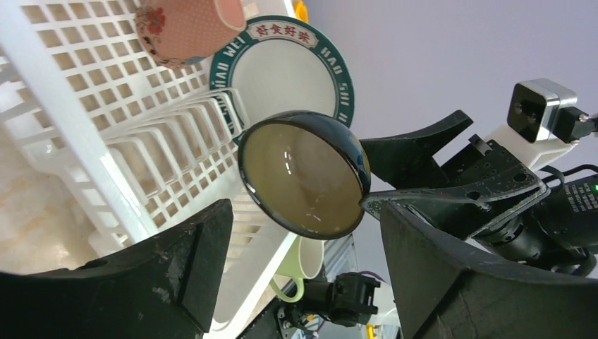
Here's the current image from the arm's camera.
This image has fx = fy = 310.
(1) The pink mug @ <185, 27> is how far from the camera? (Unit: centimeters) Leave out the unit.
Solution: 32.3
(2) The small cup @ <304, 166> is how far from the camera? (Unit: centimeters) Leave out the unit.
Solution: 26.0
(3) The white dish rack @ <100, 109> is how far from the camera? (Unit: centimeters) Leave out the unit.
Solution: 29.8
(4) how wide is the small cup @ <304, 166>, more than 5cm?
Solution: Yes
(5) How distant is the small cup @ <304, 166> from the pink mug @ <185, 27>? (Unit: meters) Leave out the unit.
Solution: 0.205
